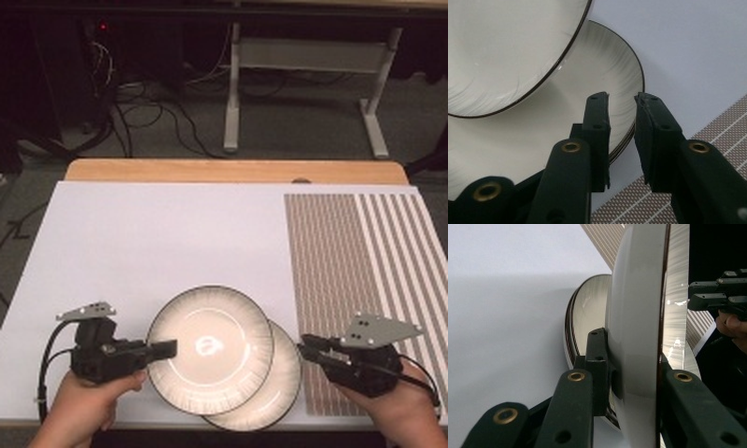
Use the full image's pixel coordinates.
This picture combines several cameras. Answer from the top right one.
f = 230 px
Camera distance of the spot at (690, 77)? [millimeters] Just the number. 216
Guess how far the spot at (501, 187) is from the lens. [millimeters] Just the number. 61
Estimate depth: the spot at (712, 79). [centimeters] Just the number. 21
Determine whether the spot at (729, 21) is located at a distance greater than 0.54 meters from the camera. no
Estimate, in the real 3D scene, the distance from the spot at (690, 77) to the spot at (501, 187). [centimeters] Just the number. 20
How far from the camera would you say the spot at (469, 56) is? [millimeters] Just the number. 187
